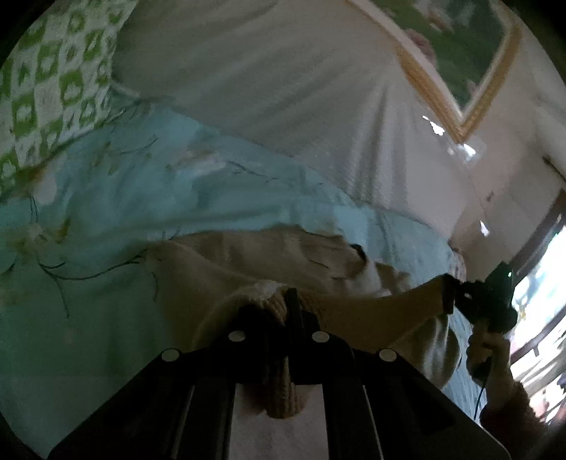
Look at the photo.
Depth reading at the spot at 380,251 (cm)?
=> 44.7
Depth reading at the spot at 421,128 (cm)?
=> 44.6
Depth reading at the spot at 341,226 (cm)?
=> 38.2
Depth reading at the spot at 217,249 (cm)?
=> 21.8
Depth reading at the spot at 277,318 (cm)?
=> 9.9
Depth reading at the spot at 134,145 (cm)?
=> 22.0
